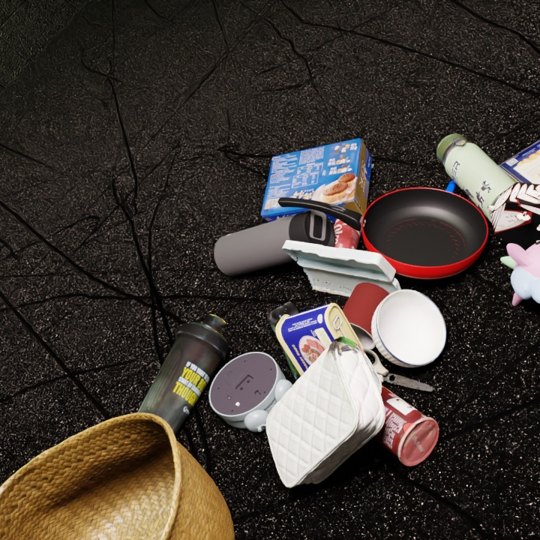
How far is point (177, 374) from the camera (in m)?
1.113
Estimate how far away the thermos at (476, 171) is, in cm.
123.5
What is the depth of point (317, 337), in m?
1.030
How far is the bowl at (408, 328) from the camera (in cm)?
104.3
